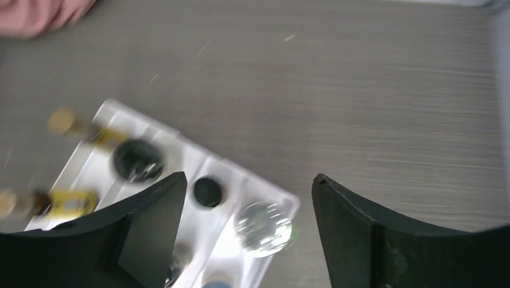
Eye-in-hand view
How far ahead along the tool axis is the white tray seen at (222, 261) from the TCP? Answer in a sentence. It's 1.7 inches.
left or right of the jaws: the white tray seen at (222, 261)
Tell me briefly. Left!
